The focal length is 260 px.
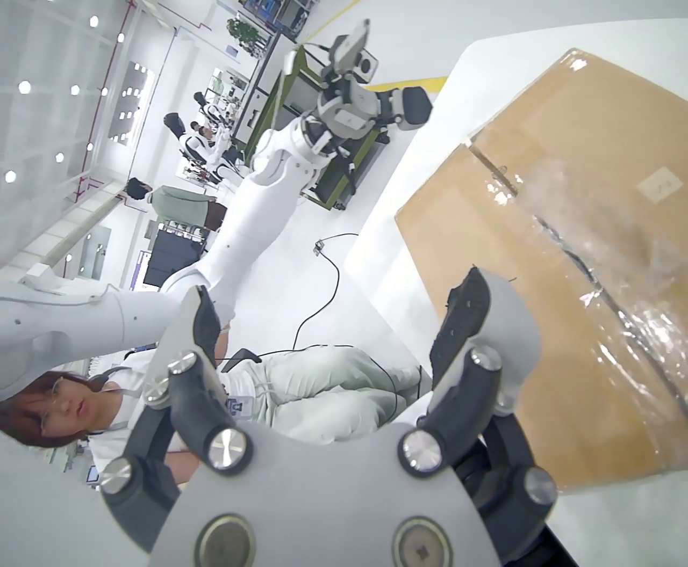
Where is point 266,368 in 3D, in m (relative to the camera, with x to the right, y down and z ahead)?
(-0.252, 0.356, 0.960)

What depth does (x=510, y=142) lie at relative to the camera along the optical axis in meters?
0.238

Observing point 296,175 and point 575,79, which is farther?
point 296,175

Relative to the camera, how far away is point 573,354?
0.162 metres

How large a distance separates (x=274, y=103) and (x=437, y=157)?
1459 mm

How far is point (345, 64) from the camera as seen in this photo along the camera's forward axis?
0.852 feet

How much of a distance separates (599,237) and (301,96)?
73.41 inches

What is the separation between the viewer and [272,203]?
398 mm

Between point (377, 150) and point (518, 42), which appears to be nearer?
point (518, 42)

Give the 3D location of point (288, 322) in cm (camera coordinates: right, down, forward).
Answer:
(-37.8, 40.9, 216.9)

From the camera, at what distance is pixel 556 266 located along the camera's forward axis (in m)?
0.182

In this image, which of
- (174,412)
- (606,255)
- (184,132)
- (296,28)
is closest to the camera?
(174,412)

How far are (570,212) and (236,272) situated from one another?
1.358 feet

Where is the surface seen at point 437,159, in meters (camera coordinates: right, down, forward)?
(0.215, -0.237, 0.516)

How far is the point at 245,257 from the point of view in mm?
414

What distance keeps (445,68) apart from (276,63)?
1032 mm

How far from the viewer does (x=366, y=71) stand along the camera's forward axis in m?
0.358

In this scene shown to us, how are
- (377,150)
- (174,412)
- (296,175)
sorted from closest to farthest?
(174,412), (296,175), (377,150)

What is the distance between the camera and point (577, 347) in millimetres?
161

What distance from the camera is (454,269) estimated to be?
0.838ft

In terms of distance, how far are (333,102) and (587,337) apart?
1.092 ft

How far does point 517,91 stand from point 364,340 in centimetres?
126.7

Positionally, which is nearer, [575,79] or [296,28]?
[575,79]
